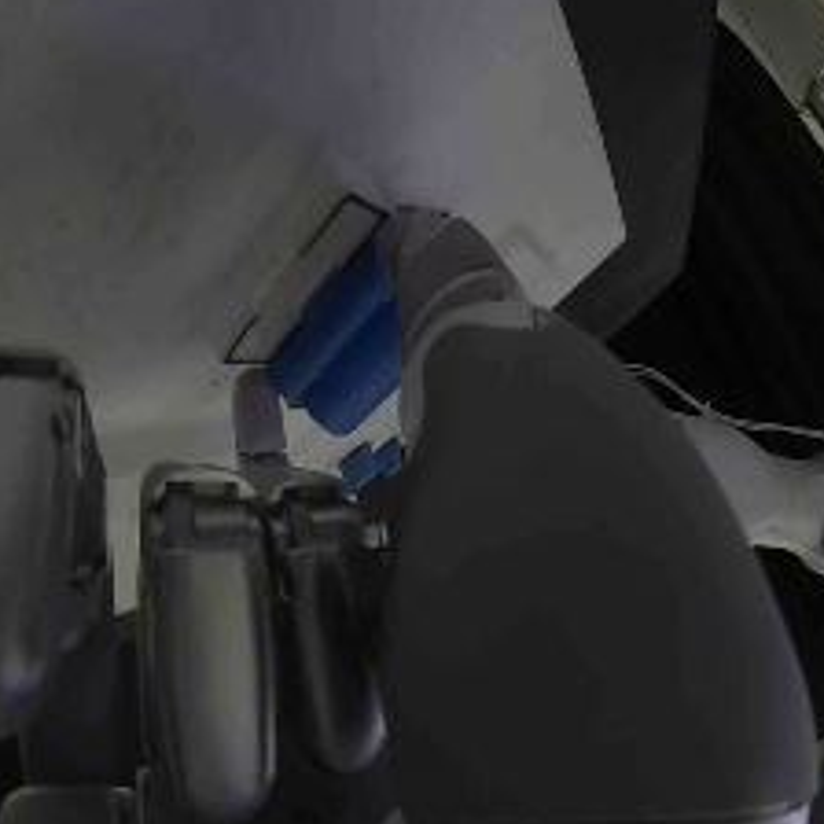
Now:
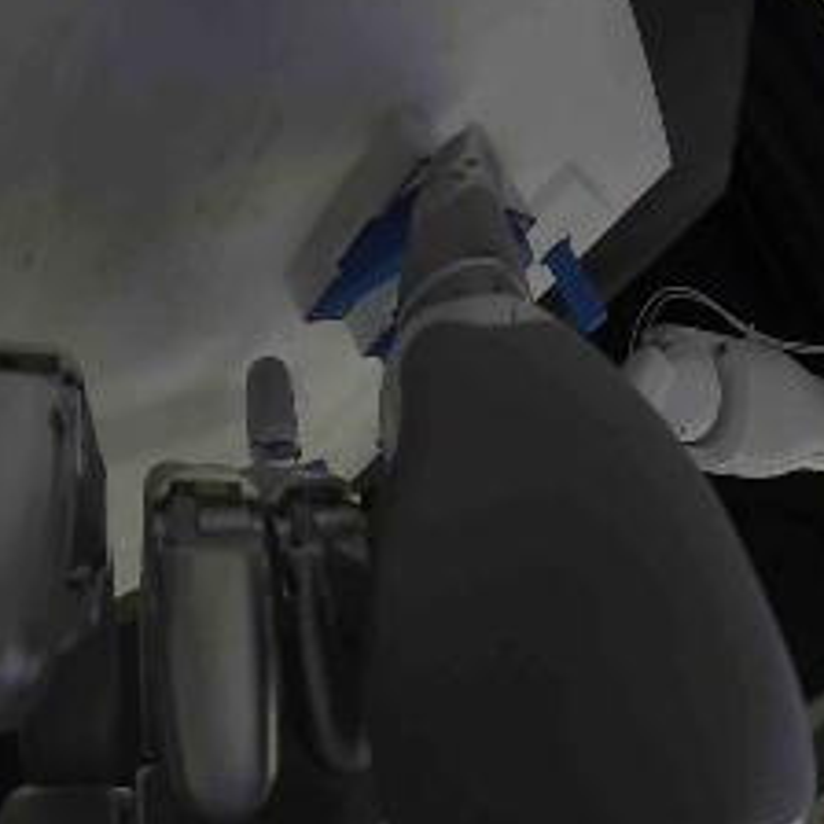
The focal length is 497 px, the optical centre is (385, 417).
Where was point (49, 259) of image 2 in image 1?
out of view
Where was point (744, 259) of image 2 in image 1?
[697, 342]
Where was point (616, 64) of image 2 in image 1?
[568, 124]
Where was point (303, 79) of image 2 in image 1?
[221, 98]
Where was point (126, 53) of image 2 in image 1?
[28, 46]
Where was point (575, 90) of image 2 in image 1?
[524, 147]
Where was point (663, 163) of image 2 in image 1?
[618, 235]
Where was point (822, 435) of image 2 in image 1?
[776, 512]
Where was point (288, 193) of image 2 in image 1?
[206, 223]
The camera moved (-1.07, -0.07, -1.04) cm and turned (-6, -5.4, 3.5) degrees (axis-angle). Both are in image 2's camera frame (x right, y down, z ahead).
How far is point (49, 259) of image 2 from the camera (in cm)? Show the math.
In image 1: out of view, so can't triangulate
Depth ~ 9.1 cm
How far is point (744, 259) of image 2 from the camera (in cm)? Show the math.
In image 1: (697, 342)
Lens distortion: too large to triangulate
Depth ~ 95.1 cm
